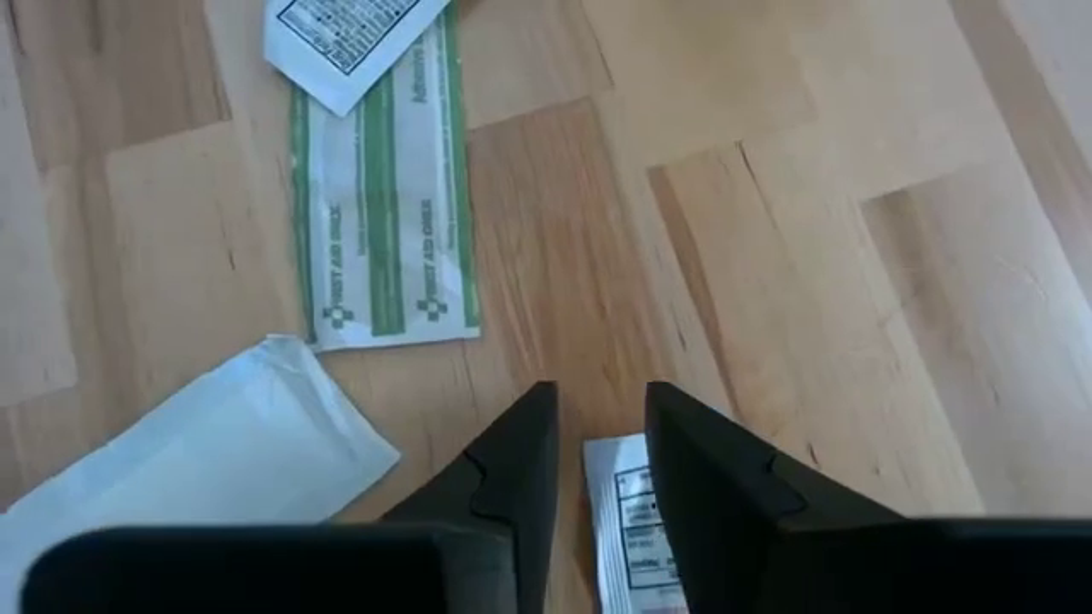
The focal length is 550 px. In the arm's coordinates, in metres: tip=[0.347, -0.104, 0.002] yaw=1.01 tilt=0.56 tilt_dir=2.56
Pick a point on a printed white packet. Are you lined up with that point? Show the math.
Printed white packet: at (621, 510)
Going straight down, the gripper lands at: (602, 402)
Error right in the image ≈ 0.004 m
Error up in the image ≈ -0.023 m
Image right, in the arm's axes = (cos(yaw), sin(yaw)) = (cos(1.01), sin(1.01)) = (0.532, 0.847)
Image up, in the arm's axes = (-sin(yaw), cos(yaw)) = (-0.847, 0.532)
Move = error right × image right + error up × image up = 0.004 × (0.532, 0.847) + (-0.023) × (-0.847, 0.532) = (0.022, -0.009) m
New position = tip + move = (0.347, -0.104) + (0.022, -0.009) = (0.369, -0.113) m
Length of the move = √(0.022² + (-0.009)²) = 0.024 m
Lined up (within 0.02 m)? 0.024 ≥ 0.02, so no
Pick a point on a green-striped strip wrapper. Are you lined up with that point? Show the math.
Green-striped strip wrapper: at (391, 203)
Going straight down, the gripper lands at: (602, 402)
Error right in the image ≈ -0.048 m
Error up in the image ≈ 0.045 m
Image right, in the arm's axes = (cos(yaw), sin(yaw)) = (cos(1.01), sin(1.01)) = (0.532, 0.847)
Image up, in the arm's axes = (-sin(yaw), cos(yaw)) = (-0.847, 0.532)
Move = error right × image right + error up × image up = -0.048 × (0.532, 0.847) + 0.045 × (-0.847, 0.532) = (-0.064, -0.017) m
New position = tip + move = (0.347, -0.104) + (-0.064, -0.017) = (0.283, -0.121) m
Length of the move = √((-0.064)² + (-0.017)²) = 0.066 m
Lined up (within 0.02 m)? 0.066 ≥ 0.02, so no
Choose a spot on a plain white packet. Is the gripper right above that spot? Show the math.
Plain white packet: at (188, 446)
Going straight down, the gripper lands at: (602, 402)
Error right in the image ≈ -0.088 m
Error up in the image ≈ -0.010 m
Image right, in the arm's axes = (cos(yaw), sin(yaw)) = (cos(1.01), sin(1.01)) = (0.532, 0.847)
Image up, in the arm's axes = (-sin(yaw), cos(yaw)) = (-0.847, 0.532)
Move = error right × image right + error up × image up = -0.088 × (0.532, 0.847) + (-0.010) × (-0.847, 0.532) = (-0.038, -0.080) m
New position = tip + move = (0.347, -0.104) + (-0.038, -0.080) = (0.309, -0.184) m
Length of the move = √((-0.038)² + (-0.080)²) = 0.089 m
Lined up (within 0.02 m)? 0.089 ≥ 0.02, so no
